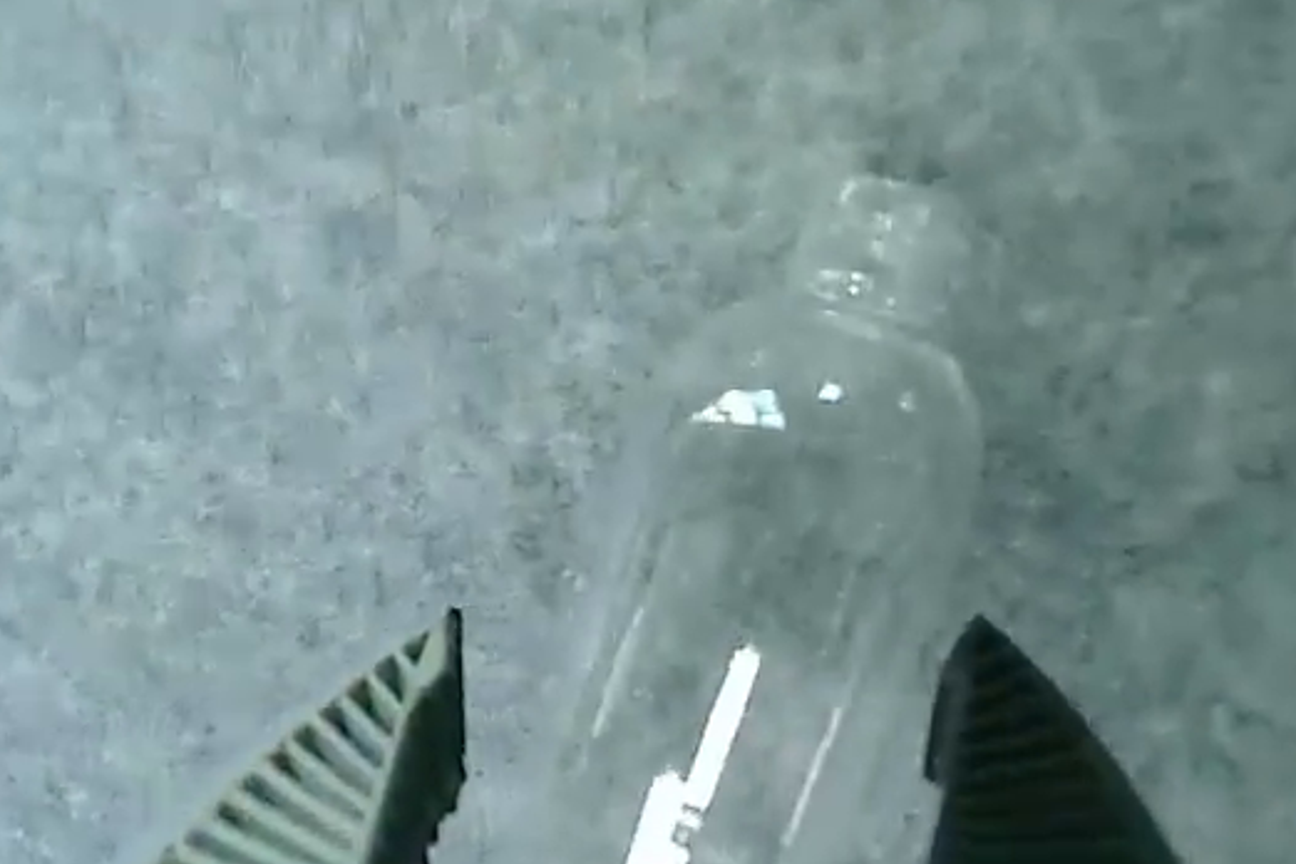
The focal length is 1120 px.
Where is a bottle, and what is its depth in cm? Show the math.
Pixel: (808, 445)
Opposite edges: (605, 617), (910, 686)
Span in pixels = sqrt((910 - 605)**2 + (686 - 617)**2) = 313 px
Real span ~ 4.4 cm
Depth = focal length * real span / span in pixels = 1120 * 4.4 / 313 = 15.7 cm
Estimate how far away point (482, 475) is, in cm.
16.8
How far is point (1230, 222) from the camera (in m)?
0.143
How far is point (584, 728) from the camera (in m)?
0.168
